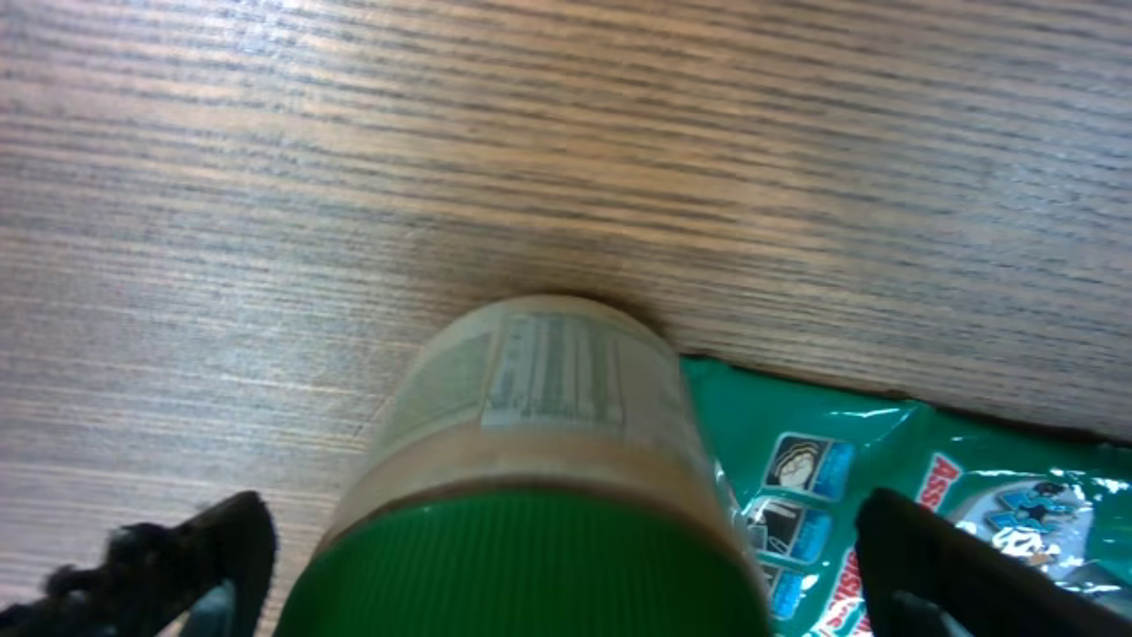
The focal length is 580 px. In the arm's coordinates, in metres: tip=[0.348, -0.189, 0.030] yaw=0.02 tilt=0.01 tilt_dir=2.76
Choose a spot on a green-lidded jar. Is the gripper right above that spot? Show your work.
Green-lidded jar: pixel (536, 519)
Where the gripper would land: (567, 386)
Offset right in the picture ≈ -0.003 m
Offset up in the picture ≈ 0.021 m, ignoring height (the point only appears below the landing spot because of the viewpoint)
Picture right, in the arm's axes = (cos(yaw), sin(yaw)) = (cos(0.02), sin(0.02)) = (1.000, 0.020)
Picture up, in the arm's axes = (-sin(yaw), cos(yaw)) = (-0.020, 1.000)
Move = offset right × picture right + offset up × picture up = -0.003 × (1.000, 0.020) + 0.021 × (-0.020, 1.000) = (-0.003, 0.021) m
Goal = tip + move = (0.348, -0.189) + (-0.003, 0.021) = (0.345, -0.168) m
Distance to move = √((-0.003)² + 0.021²) = 0.021 m
Lined up (within 0.02 m)? 0.021 ≥ 0.02, so no
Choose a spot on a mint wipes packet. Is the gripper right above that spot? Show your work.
Mint wipes packet: pixel (810, 443)
Where the gripper would land: (567, 386)
Offset right in the picture ≈ 0.057 m
Offset up in the picture ≈ -0.013 m
Picture right, in the arm's axes = (cos(yaw), sin(yaw)) = (cos(0.02), sin(0.02)) = (1.000, 0.020)
Picture up, in the arm's axes = (-sin(yaw), cos(yaw)) = (-0.020, 1.000)
Move = offset right × picture right + offset up × picture up = 0.057 × (1.000, 0.020) + (-0.013) × (-0.020, 1.000) = (0.057, -0.012) m
Goal = tip + move = (0.348, -0.189) + (0.057, -0.012) = (0.405, -0.201) m
Distance to move = √(0.057² + (-0.012)²) = 0.058 m
Lined up (within 0.02 m)? 0.058 ≥ 0.02, so no
